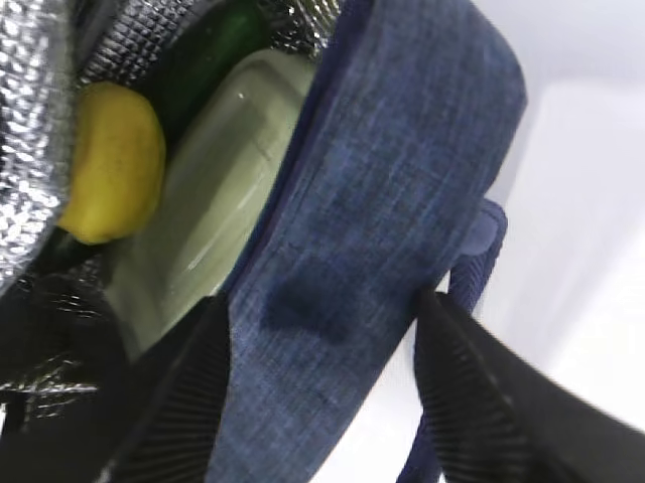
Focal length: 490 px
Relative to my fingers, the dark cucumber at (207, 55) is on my left.
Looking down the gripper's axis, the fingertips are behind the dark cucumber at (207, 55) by 16.5 cm.
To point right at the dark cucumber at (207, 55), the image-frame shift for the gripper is up.
